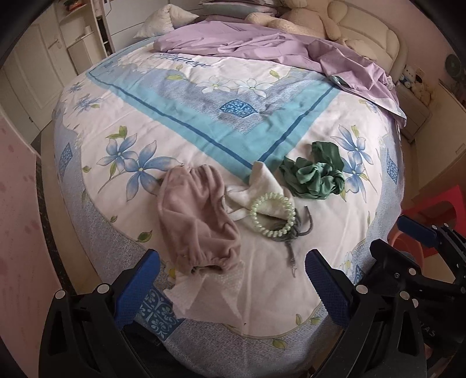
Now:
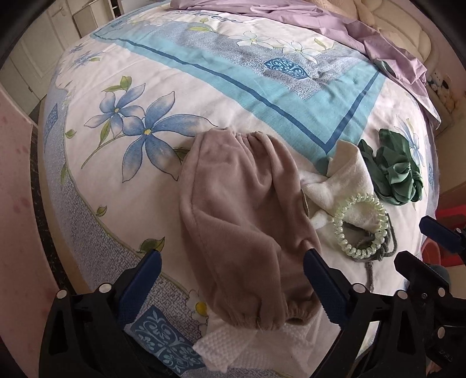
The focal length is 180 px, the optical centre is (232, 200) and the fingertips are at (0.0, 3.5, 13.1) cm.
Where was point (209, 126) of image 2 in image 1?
[177, 163]
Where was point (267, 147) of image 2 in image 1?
[207, 174]
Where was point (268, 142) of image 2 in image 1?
[208, 171]
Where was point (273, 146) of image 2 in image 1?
[212, 173]
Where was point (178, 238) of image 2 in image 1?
[159, 228]
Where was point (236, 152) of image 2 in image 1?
[186, 179]
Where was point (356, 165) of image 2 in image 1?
[262, 176]
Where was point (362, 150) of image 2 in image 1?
[282, 163]
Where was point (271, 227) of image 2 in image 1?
[207, 218]
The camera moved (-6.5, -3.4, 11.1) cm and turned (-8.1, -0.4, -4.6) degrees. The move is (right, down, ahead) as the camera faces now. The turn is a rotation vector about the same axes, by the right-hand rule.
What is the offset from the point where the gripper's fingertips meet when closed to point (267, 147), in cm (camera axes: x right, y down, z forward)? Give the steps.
In image 1: (207, 174)
Lens distortion: small
Without the rotation = (207, 174) rotated by (8.1, 0.4, 4.6) degrees = (211, 145)
Disparity in x = 211 - 267 = -56 px
Pixels from centre = 211 - 232 = -21 px
Depth = (focal length * move right - pixels from centre * move ahead) / disparity = (180 * (-6.5) - (-21) * 11.1) / (-56) = (-1170 - (-233.1)) / (-56) = -936.9 / (-56) = 16.7 cm
Right of the camera ≈ 3.4 cm
Down from the camera ≈ -5.2 cm
Offset = (right, down, depth) - fingertips = (3.4, -5.2, 16.7) - (0.0, 3.5, 13.1) = (3.4, -8.7, 3.6) cm
Would the fingertips close on that exact spot? no
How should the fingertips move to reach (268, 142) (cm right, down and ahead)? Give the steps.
In image 1: (208, 171)
Lens distortion: small
Without the rotation = (208, 171) rotated by (8.1, 0.4, 4.6) degrees = (212, 142)
Disparity in x = 212 - 268 = -56 px
Pixels from centre = 212 - 232 = -20 px
Depth = (focal length * move right - pixels from centre * move ahead) / disparity = (180 * (-6.5) - (-20) * 11.1) / (-56) = (-1170 - (-222)) / (-56) = -948 / (-56) = 16.9 cm
Right of the camera ≈ 3.6 cm
Down from the camera ≈ -5.7 cm
Offset = (right, down, depth) - fingertips = (3.6, -5.7, 16.9) - (0.0, 3.5, 13.1) = (3.6, -9.2, 3.8) cm
Would the fingertips close on that exact spot? no
